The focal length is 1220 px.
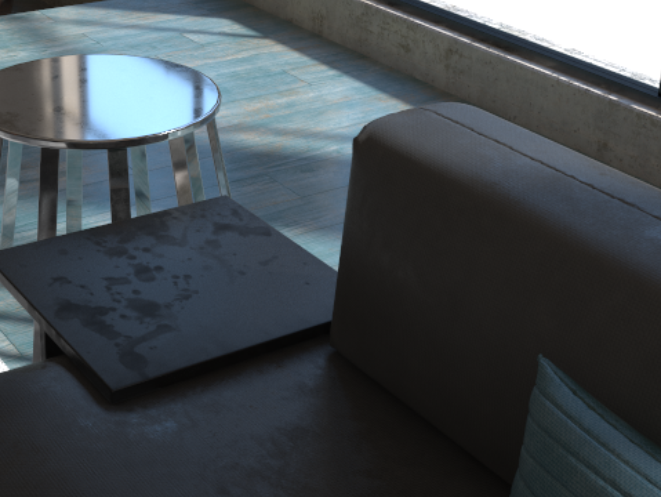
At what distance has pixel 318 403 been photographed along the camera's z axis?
4.95 ft

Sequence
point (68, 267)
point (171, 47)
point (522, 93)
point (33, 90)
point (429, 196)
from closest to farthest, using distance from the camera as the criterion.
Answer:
point (429, 196)
point (68, 267)
point (33, 90)
point (522, 93)
point (171, 47)

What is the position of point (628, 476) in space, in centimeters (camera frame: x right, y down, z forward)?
(25, 19, 107)

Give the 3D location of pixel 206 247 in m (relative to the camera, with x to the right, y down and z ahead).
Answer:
(-0.18, 0.00, 1.82)

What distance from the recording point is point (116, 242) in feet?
5.96

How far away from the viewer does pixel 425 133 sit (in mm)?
1470

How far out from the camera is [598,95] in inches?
125

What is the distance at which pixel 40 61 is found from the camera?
2271 mm

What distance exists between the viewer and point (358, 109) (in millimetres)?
3479

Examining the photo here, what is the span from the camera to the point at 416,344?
1423 mm

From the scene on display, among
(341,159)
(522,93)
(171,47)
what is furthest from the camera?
(171,47)

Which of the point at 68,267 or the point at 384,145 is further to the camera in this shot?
the point at 68,267

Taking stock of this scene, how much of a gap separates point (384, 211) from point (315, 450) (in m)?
0.29

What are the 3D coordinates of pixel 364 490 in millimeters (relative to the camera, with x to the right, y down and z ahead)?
(36, 262, 1356)

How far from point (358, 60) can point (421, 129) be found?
96.1 inches

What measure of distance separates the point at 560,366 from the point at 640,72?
2.06 m

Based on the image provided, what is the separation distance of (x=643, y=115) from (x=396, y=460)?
1889mm

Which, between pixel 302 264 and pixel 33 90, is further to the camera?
pixel 33 90

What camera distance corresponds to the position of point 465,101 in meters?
3.58

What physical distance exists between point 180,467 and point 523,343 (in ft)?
1.30

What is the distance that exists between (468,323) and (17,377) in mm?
562

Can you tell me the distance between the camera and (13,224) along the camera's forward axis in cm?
245

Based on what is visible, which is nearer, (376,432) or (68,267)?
(376,432)
